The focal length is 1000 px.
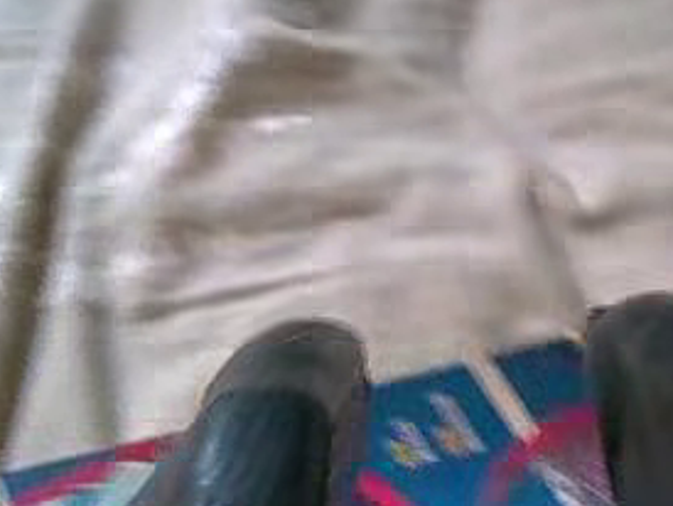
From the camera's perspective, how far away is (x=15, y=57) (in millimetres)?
374

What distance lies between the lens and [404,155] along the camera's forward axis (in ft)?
0.975

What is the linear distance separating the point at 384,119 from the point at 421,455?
129 millimetres

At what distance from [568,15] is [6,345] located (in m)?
0.202

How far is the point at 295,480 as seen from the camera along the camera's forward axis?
65 mm

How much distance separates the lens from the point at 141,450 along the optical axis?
0.241 m

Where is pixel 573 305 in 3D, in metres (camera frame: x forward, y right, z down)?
(0.244, 0.060, 0.014)

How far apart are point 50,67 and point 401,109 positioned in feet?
0.436

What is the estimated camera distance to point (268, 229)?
11.46 inches

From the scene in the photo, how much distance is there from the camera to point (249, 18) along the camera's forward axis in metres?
0.351

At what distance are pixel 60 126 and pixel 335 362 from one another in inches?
10.77

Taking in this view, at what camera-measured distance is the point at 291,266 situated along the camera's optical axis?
280mm

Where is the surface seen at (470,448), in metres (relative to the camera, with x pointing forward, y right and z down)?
(0.214, 0.029, 0.043)

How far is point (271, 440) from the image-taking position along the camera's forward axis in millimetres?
68

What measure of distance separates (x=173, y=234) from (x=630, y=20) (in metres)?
0.159

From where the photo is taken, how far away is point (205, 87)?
13.10 inches

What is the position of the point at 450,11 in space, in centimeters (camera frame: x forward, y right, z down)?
(34.2, 4.0, -8.4)

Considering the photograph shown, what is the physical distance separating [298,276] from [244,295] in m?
0.016
